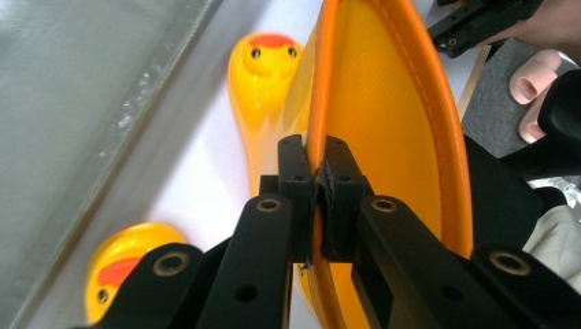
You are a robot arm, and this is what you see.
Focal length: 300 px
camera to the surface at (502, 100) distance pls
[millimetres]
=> 1077 millimetres
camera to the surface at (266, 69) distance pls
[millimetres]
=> 237 millimetres
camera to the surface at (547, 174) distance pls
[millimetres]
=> 450 millimetres
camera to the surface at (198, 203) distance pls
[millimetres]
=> 266 millimetres
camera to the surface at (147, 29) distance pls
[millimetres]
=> 275 millimetres
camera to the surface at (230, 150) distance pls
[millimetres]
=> 275 millimetres
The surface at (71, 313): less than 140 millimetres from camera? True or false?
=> False
